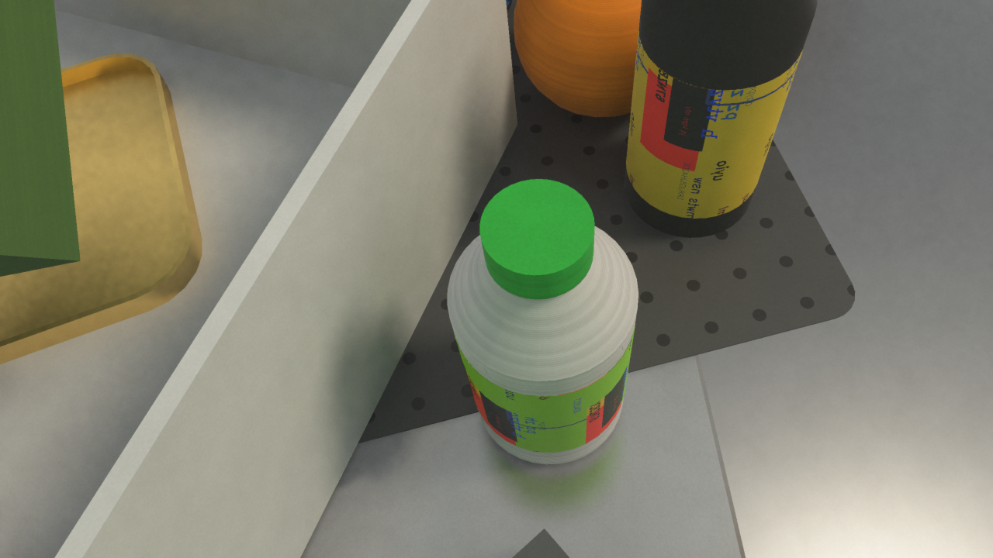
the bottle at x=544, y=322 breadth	0.055 meters
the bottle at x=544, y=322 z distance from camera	0.212 meters
